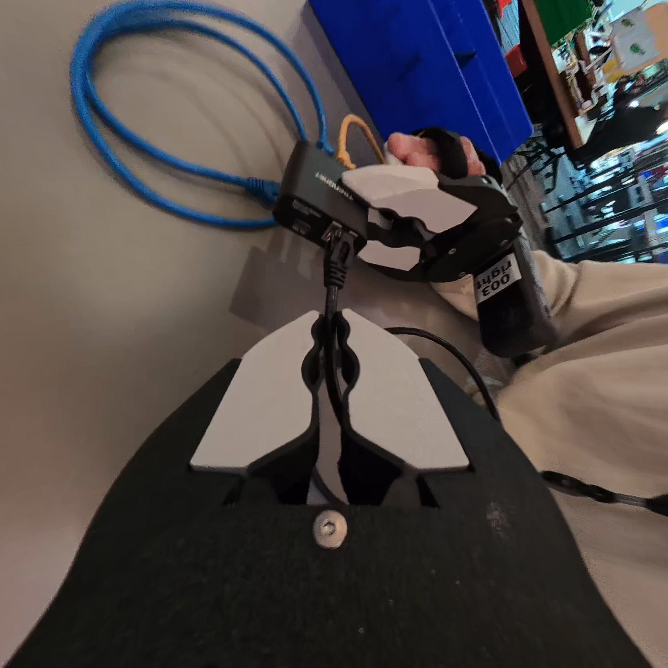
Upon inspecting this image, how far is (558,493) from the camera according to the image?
27.6cm

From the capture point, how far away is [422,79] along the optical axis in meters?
0.288

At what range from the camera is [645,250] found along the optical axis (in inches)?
90.51

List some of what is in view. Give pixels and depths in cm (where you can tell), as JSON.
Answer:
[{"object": "switch", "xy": [318, 191], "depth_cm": 14.7}, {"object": "table", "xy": [108, 126], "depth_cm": 17.1}, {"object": "black ethernet cord", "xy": [331, 300]}, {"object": "blue bin", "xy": [415, 65], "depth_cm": 28.5}, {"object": "loose blue plug", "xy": [262, 189], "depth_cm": 21.7}, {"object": "blue cord", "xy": [321, 120]}]

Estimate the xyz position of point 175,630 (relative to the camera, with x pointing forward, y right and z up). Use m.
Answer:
(0.039, -0.022, -0.041)

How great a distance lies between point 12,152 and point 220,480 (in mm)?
204

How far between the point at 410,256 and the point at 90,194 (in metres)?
0.208

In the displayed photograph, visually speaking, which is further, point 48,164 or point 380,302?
point 380,302

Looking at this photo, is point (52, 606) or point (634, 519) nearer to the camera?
point (52, 606)

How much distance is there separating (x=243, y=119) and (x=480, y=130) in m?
0.231

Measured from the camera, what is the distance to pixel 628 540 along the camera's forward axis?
22.4 cm

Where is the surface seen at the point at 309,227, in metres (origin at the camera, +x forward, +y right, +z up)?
(0.152, -0.013, 0.058)

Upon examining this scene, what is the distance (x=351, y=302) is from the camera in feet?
0.871

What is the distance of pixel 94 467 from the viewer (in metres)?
0.139

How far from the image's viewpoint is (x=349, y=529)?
4.9 centimetres

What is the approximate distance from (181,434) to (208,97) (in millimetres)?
260

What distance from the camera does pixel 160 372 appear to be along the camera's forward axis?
0.536 feet

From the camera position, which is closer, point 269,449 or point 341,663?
point 341,663
